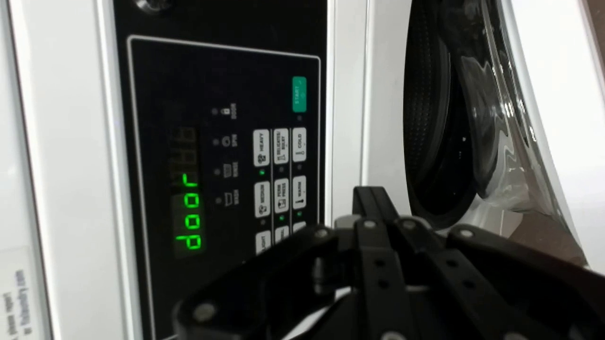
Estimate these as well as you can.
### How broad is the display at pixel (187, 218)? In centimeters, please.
1.5 cm

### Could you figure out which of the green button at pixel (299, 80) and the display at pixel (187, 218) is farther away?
the green button

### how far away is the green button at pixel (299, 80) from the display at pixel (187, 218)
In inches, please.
4.5 in

